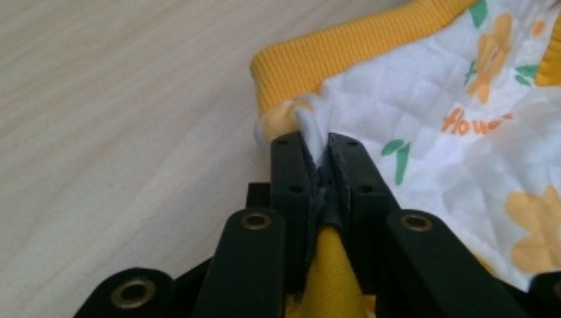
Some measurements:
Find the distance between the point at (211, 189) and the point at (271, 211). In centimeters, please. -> ~7.0 cm
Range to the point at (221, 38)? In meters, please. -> ~0.164 m
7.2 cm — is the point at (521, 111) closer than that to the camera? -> no
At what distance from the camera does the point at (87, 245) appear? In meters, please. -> ~0.127 m
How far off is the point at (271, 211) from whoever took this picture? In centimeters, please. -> ~7.2 cm
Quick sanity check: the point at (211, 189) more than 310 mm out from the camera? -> no
